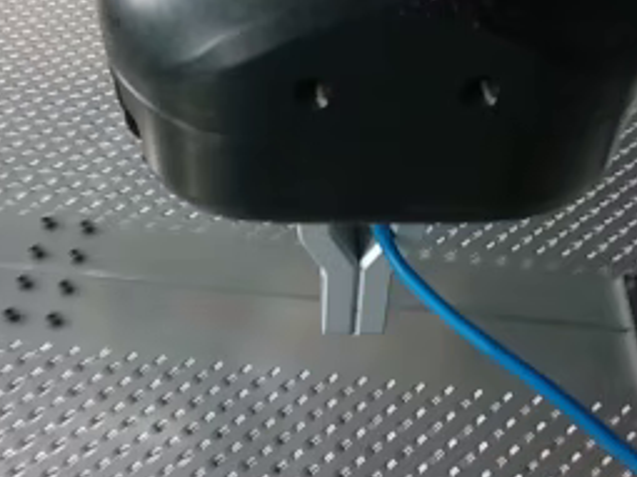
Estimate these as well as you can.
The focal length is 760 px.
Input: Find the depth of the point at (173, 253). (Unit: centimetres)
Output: Somewhere near 58.2 centimetres.
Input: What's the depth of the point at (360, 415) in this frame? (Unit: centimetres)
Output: Estimated at 50.1 centimetres.
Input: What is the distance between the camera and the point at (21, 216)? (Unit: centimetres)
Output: I'd say 59.6 centimetres.
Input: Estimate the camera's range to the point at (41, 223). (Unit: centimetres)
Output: About 59.1 centimetres from the camera.
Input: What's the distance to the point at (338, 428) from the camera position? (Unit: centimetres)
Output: I'd estimate 49.4 centimetres.
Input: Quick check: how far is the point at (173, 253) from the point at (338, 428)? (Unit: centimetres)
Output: They're about 19.1 centimetres apart.
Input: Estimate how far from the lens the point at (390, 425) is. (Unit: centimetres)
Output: I'd estimate 49.8 centimetres.
